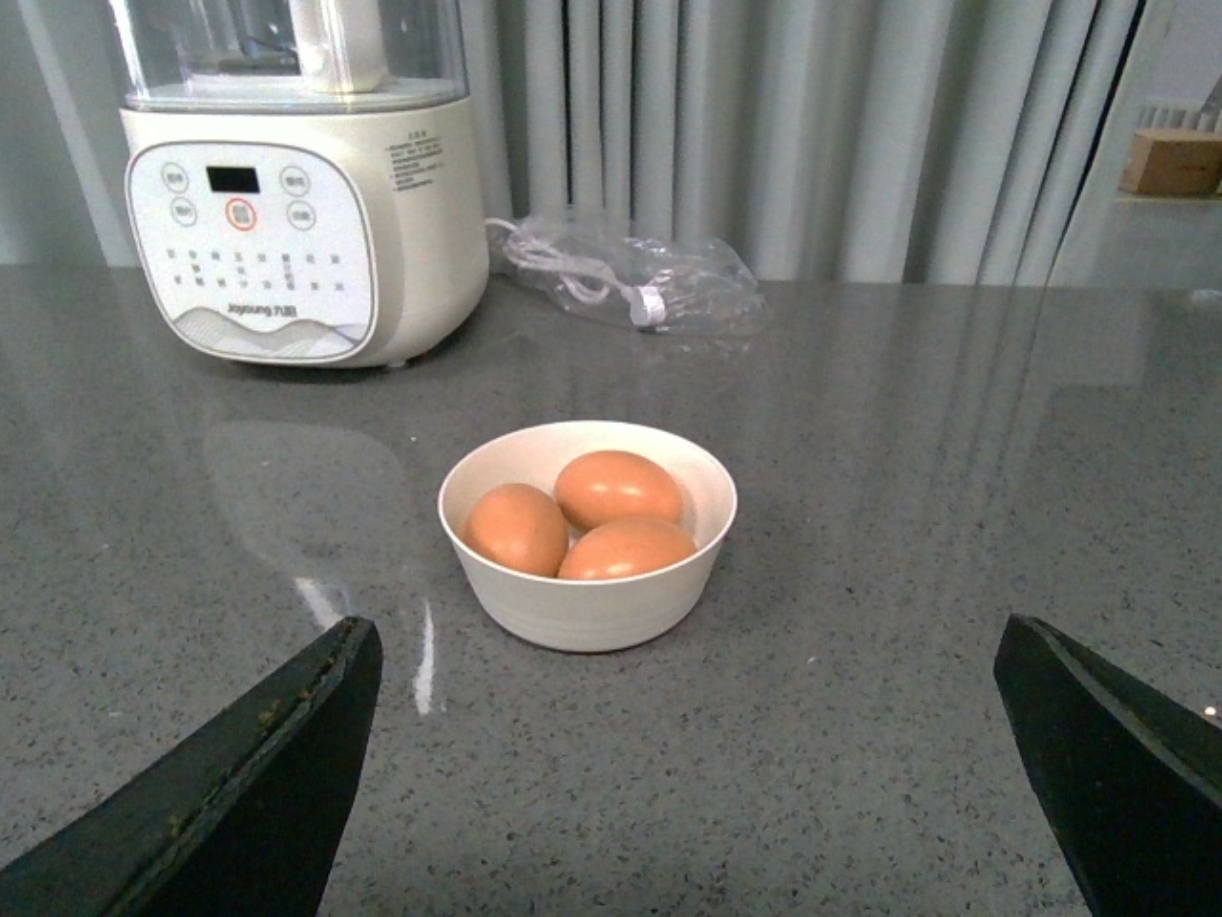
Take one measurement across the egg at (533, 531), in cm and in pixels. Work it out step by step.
Physical size ≈ 4.1 cm
Edge pixels: (473, 508), (567, 545)
Size in the image = √((567 − 473)² + (545 − 508)²) = 101 px
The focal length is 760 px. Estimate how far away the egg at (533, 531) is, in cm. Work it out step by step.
Depth = focal length × physical size ÷ size in the image = 760 × 4.1 ÷ 101 = 30.9 cm
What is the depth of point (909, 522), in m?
0.37
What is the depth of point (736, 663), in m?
0.29
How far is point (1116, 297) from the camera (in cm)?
66.9
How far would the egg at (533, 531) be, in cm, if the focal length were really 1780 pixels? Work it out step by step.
Depth = focal length × physical size ÷ size in the image = 1780 × 4.1 ÷ 101 = 72.3 cm
